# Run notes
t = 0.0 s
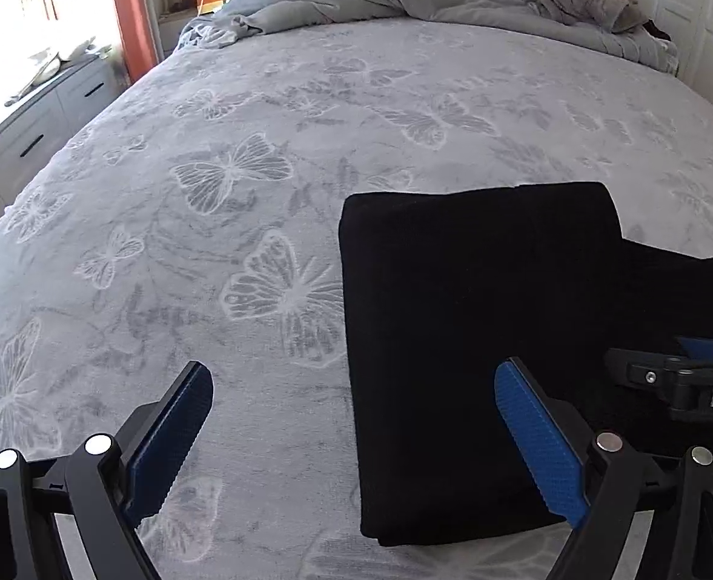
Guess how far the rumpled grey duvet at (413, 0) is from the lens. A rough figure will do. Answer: That's 81 cm.
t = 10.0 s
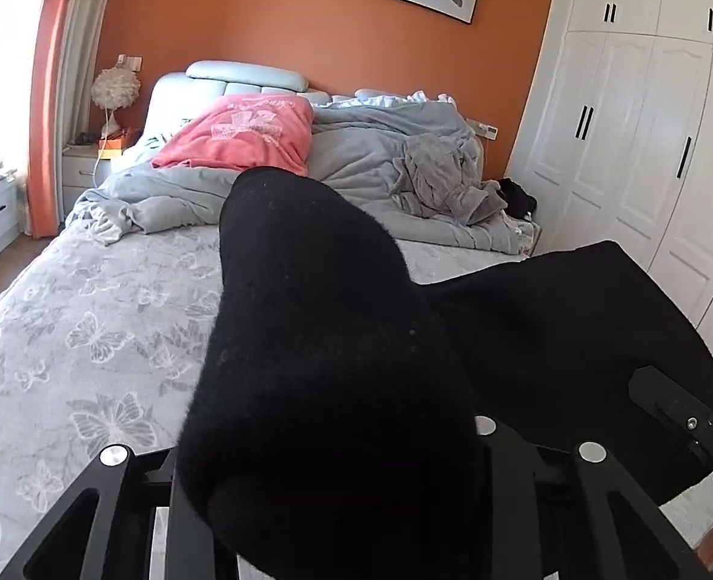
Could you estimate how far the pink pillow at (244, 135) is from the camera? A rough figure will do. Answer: That's 120 cm.
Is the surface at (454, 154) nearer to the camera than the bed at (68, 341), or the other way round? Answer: It's the bed at (68, 341).
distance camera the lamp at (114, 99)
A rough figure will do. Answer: 147 cm.
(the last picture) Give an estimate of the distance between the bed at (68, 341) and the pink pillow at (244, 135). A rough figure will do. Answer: Straight line: 95 cm.
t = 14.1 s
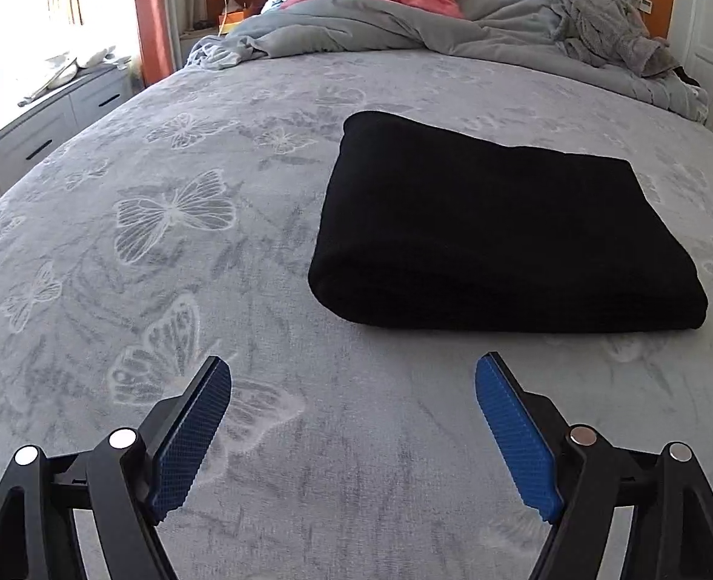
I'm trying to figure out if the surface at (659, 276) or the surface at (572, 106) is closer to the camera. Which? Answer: The surface at (659, 276) is in front.
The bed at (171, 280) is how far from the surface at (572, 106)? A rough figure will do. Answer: Roughly 76 cm.
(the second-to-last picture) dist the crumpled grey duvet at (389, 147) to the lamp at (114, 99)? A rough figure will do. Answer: About 146 cm apart.
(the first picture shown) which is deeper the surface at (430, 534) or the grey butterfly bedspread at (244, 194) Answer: The more distant is the grey butterfly bedspread at (244, 194).
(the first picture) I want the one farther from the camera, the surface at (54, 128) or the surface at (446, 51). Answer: The surface at (54, 128) is the more distant one.
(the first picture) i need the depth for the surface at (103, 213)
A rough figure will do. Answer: Around 31 cm.
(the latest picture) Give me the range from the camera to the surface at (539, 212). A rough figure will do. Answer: It's 23 cm away.
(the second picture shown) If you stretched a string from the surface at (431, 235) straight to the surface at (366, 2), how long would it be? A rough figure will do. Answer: It's about 140 cm.
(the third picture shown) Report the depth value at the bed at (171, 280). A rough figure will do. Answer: That's 24 cm.
